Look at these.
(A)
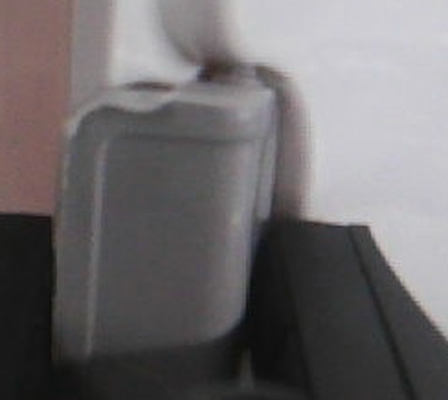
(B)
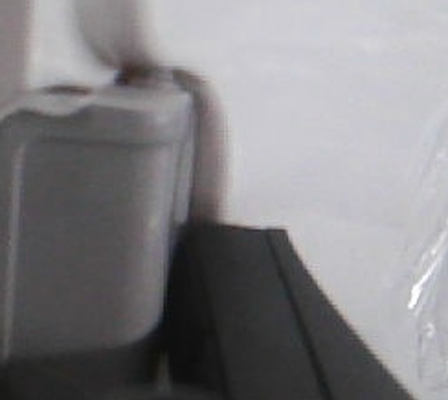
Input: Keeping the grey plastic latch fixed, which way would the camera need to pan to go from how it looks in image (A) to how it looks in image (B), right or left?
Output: Right.
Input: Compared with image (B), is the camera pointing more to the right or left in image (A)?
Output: Left.
